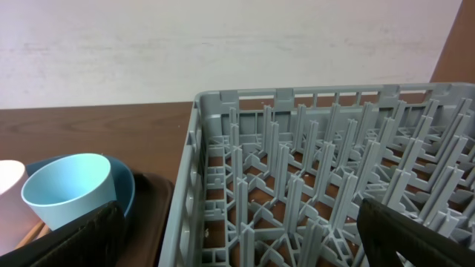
Query: Fill the blank with right or left so the sentence is incorrect for the camera view: 'The gripper is not to the ___ of the light blue cup.'
Result: right
Query: Suppose a sheet of paper hides the photo's right half. Would most of the light blue cup be hidden?
Result: no
